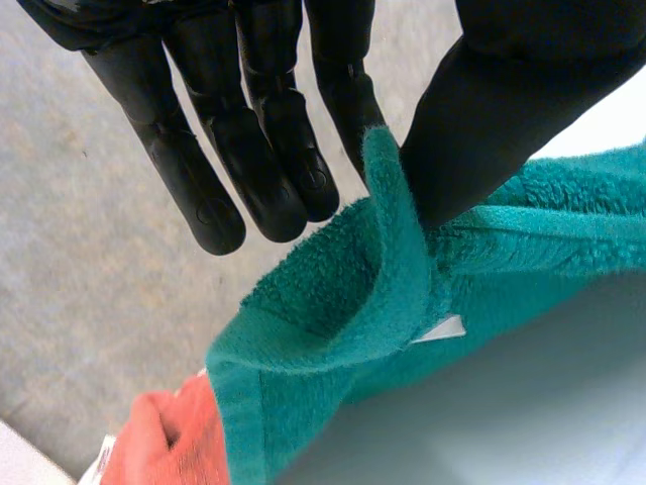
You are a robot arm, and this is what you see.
| distance camera to the spot at 122,286 | 0.608 meters. |
| the spot at 105,110/the spot at 354,173 closer to camera | The spot at 105,110. |
| the spot at 325,155 observed depth | 0.710 meters. |
| the spot at 204,295 depth estimate | 0.654 meters. |
| depth of the spot at 12,313 | 0.559 meters. |
| distance from the spot at 204,295 to the spot at 61,94 | 0.358 meters. |
| line length the spot at 354,173 to the spot at 122,286 | 0.435 meters. |
